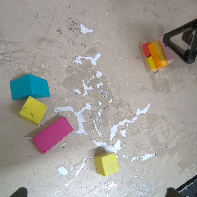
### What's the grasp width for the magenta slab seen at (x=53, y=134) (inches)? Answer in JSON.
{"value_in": 1.1}

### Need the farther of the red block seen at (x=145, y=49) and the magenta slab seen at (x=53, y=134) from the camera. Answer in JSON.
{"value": "red block"}

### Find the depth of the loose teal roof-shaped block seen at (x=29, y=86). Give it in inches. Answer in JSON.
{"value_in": 8.3}

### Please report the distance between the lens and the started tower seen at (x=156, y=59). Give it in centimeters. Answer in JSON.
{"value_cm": 32.5}

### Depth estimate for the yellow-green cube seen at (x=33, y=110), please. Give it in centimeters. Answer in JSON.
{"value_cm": 20.4}

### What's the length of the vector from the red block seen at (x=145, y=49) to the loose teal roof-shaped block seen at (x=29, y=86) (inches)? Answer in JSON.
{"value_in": 11.1}

